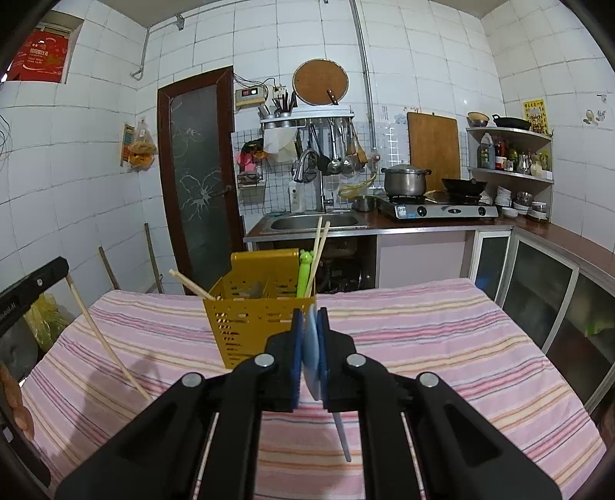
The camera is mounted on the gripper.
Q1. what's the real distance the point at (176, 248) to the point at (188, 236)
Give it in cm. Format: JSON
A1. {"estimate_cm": 16.5}

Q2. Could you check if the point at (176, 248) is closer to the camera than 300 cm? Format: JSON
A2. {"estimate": true}

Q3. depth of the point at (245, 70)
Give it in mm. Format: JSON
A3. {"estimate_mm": 1248}

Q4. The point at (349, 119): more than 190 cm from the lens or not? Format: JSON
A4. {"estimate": false}

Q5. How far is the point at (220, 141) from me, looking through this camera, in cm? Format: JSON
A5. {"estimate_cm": 143.7}

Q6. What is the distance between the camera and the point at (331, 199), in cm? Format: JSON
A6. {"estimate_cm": 148.8}

